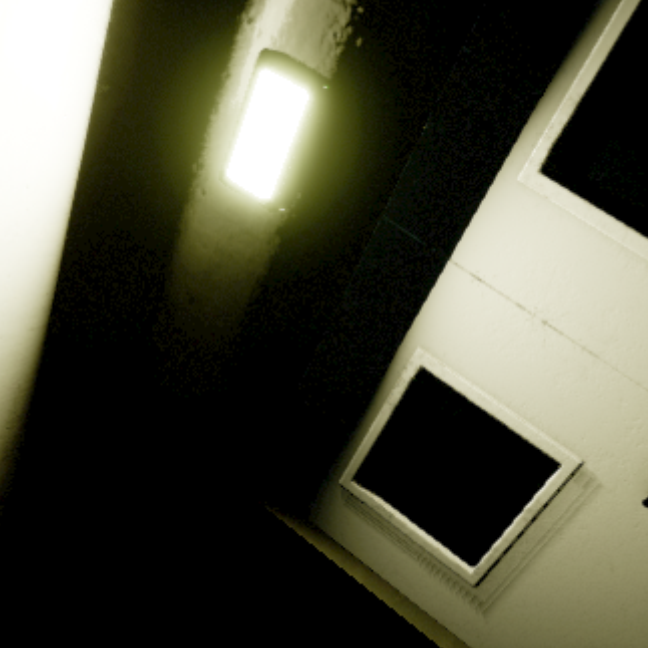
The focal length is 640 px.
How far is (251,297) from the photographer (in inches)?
112

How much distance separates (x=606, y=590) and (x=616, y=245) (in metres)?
1.38

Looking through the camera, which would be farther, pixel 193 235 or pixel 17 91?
pixel 193 235

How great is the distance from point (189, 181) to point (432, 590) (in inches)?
83.8

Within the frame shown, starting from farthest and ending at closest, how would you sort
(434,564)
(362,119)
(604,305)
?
(434,564) → (362,119) → (604,305)

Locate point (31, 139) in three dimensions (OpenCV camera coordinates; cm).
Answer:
(-100, -62, 239)

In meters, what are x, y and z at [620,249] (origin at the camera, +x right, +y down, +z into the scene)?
(1.01, -0.24, 2.16)

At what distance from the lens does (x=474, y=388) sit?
99.0 inches

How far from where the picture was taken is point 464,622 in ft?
9.23

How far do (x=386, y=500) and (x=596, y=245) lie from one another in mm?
1445

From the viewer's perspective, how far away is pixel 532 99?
2.21 metres

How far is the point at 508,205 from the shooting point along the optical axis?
91.3 inches

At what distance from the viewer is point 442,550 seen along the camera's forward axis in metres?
2.77

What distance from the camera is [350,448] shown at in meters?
2.91

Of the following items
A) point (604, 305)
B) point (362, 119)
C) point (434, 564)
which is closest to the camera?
point (604, 305)

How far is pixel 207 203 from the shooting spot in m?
2.84

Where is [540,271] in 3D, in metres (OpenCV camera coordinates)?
(0.79, -0.18, 2.31)

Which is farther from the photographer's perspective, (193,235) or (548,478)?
(193,235)

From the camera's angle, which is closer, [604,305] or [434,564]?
[604,305]

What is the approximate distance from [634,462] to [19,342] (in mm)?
2575

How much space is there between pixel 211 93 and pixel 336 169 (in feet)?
2.02

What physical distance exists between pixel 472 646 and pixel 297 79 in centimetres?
252

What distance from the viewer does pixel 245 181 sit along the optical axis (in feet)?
8.17
